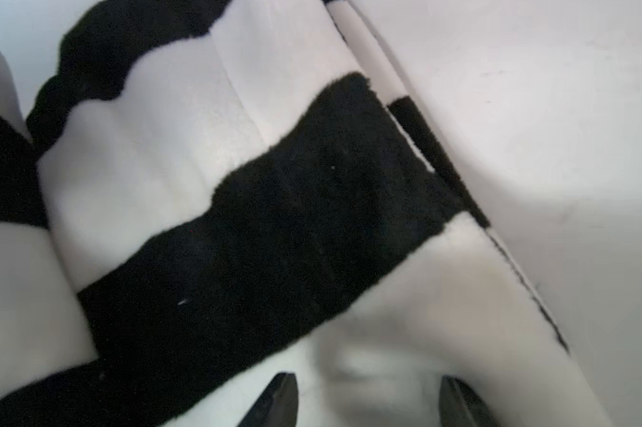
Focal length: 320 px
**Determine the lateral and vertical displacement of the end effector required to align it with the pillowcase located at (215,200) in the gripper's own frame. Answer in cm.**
It's 6.4 cm to the left and 3.0 cm up in the gripper's frame.

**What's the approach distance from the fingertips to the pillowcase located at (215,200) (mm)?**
58 mm from the fingertips.

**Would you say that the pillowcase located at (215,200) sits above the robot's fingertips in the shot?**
Yes.

